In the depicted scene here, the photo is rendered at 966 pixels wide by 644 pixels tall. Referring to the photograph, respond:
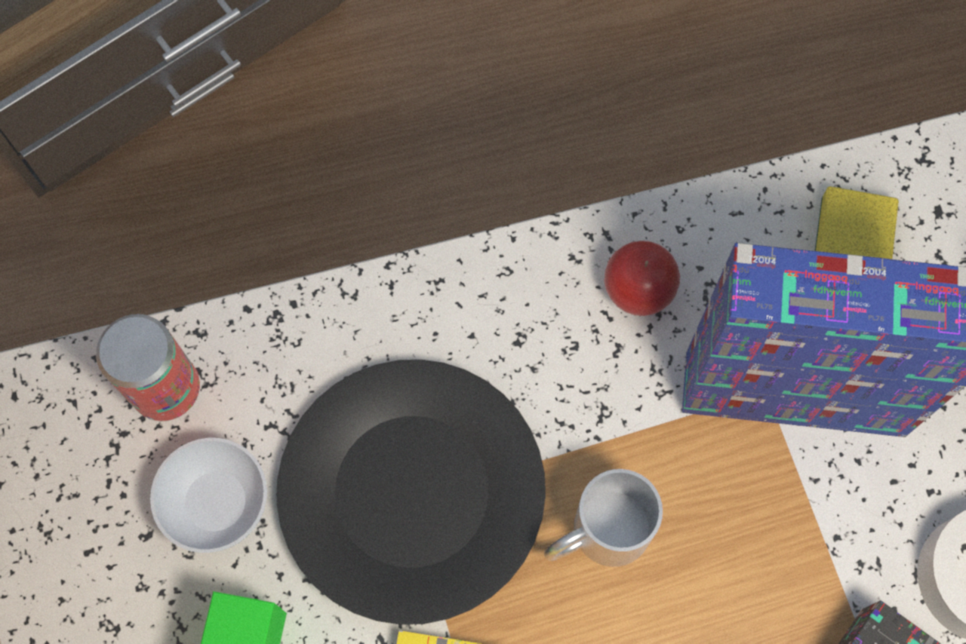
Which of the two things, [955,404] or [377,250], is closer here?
[955,404]

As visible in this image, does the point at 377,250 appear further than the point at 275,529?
Yes

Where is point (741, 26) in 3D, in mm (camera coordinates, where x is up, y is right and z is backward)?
(497, 434, -2330)

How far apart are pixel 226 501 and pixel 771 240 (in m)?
0.571

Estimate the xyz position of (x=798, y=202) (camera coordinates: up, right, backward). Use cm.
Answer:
(11.6, 30.8, -135.2)

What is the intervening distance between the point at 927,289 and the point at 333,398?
0.539 m

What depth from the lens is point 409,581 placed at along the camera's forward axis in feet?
4.036

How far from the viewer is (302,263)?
7.218 feet

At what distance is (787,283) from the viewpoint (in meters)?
1.029

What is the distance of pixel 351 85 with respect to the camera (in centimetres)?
230.0

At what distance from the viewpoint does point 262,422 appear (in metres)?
1.286

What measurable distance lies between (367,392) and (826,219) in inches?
18.22

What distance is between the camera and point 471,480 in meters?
1.263

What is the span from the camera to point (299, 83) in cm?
230.2

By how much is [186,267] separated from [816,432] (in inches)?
48.00

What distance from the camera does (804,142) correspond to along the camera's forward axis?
2261 millimetres

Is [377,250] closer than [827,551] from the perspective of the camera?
No
